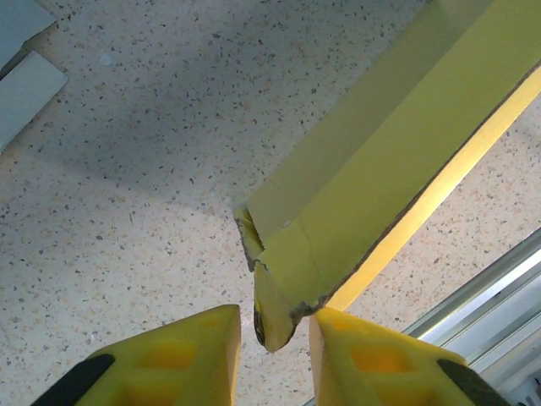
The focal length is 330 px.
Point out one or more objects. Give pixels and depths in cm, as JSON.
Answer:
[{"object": "yellow paper box", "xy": [398, 161], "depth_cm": 8.7}]

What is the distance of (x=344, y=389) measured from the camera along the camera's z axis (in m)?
0.05

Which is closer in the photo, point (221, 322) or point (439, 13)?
point (221, 322)

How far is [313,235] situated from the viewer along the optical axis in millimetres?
88

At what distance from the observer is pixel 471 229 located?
25.2 cm

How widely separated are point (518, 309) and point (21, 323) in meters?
0.37

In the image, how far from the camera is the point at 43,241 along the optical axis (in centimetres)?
21.7

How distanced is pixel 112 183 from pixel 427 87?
19.6cm

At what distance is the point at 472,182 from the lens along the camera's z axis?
0.25 meters

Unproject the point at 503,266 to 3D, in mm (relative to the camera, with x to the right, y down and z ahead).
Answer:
(185, 50, 258)

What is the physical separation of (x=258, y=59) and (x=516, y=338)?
0.980 ft

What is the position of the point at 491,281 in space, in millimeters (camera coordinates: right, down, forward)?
(175, 62, 258)

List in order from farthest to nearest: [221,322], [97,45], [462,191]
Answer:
[462,191]
[97,45]
[221,322]

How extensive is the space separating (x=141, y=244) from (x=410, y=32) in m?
0.23

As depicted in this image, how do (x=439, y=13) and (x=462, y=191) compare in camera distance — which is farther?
(x=462, y=191)

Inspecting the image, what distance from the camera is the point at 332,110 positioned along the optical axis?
0.745ft

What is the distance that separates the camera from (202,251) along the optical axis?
0.755 ft

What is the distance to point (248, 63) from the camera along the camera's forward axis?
22.0cm
